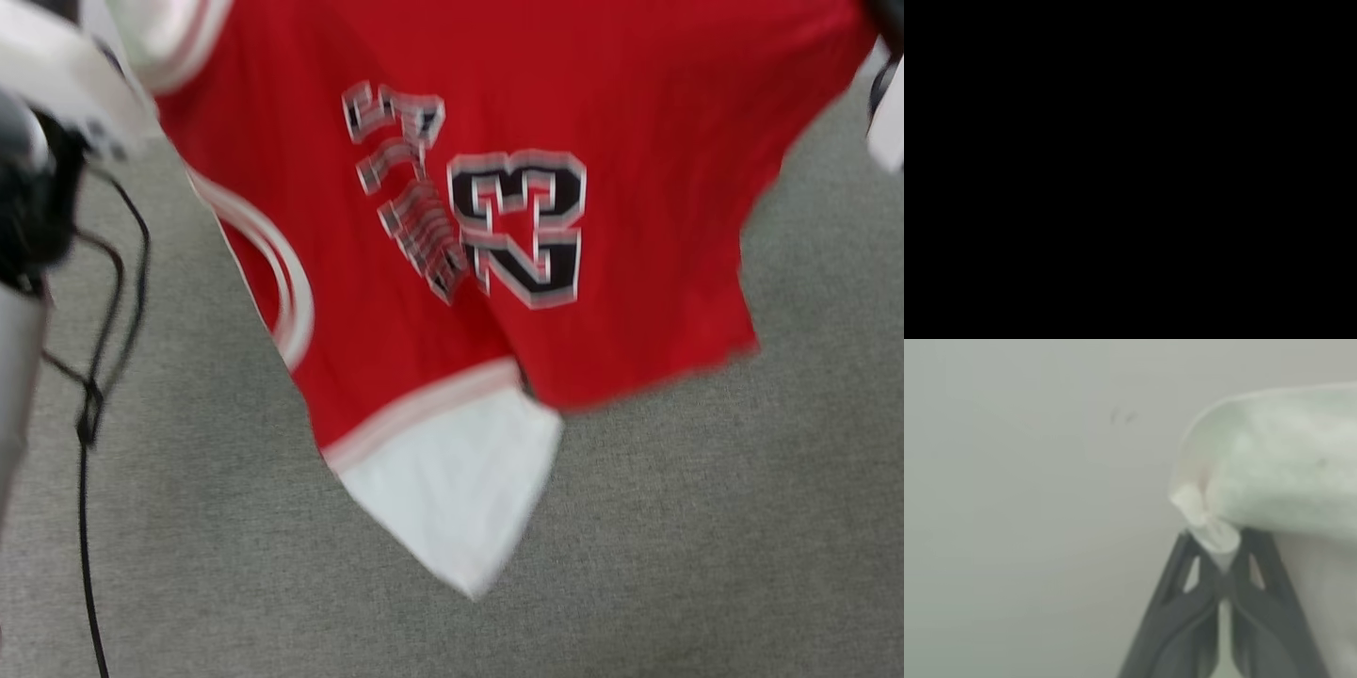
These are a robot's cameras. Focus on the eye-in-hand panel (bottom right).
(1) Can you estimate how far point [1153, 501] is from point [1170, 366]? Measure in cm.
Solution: about 11.8 centimetres
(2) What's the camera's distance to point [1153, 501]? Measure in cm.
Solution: about 46.0 centimetres
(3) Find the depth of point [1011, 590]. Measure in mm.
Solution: about 518 millimetres
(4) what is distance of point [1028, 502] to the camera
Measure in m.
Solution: about 0.474 metres
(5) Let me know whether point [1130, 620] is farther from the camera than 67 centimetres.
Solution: no
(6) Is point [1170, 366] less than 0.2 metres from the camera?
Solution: no
